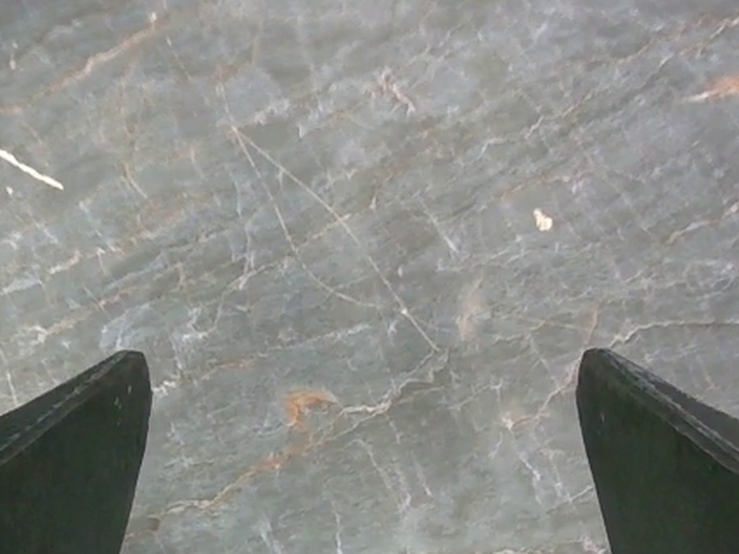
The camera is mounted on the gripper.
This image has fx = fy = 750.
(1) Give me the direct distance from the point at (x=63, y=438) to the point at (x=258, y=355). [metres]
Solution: Approx. 0.187 metres.
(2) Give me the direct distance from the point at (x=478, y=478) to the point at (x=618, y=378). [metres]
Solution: Approx. 0.171 metres.
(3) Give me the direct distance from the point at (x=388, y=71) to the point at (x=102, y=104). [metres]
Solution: Approx. 0.123 metres.
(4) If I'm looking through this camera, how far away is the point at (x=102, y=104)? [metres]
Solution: Approx. 0.318 metres.
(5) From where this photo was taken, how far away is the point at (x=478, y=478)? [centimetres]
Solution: Approx. 28.6 centimetres.
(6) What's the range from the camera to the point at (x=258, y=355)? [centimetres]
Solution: Approx. 29.4 centimetres.
